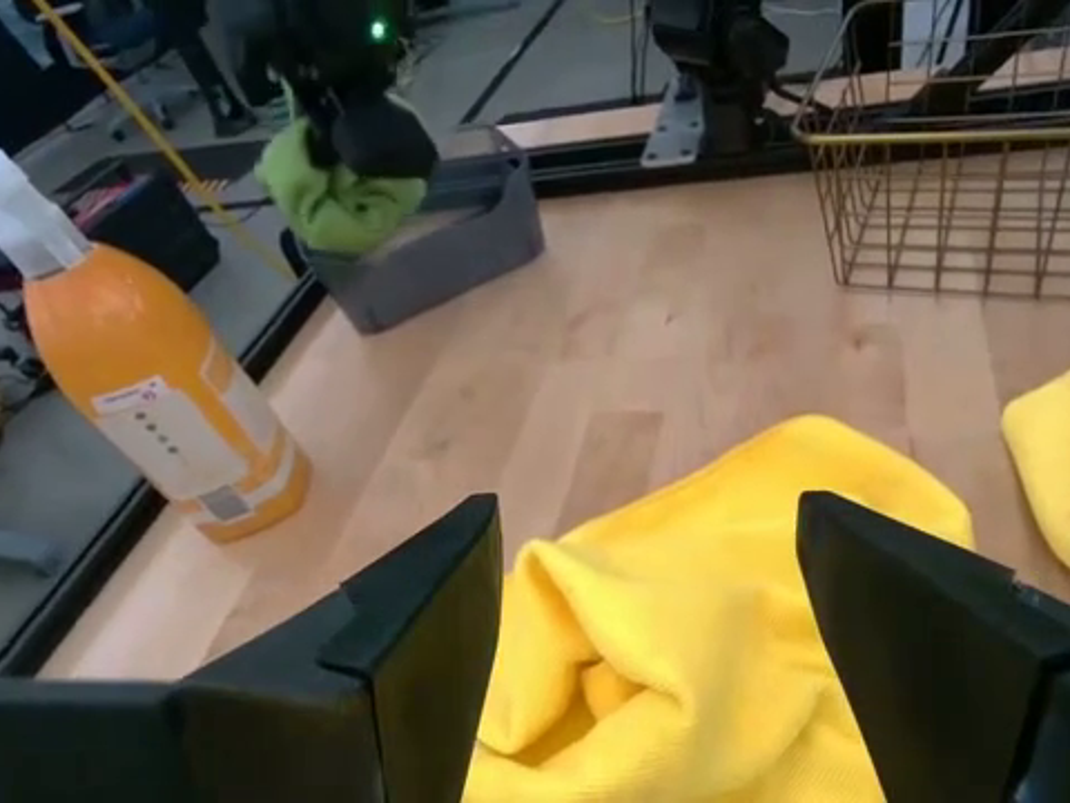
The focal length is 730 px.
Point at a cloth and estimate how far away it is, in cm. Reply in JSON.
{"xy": [344, 210], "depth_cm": 52.2}
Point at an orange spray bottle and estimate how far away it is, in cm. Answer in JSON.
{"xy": [141, 366], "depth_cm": 38.2}
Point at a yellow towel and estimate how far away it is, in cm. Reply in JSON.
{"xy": [667, 699], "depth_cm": 24.9}
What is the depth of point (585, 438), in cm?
46.1
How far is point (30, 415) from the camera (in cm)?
238.1
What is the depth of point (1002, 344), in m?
0.428
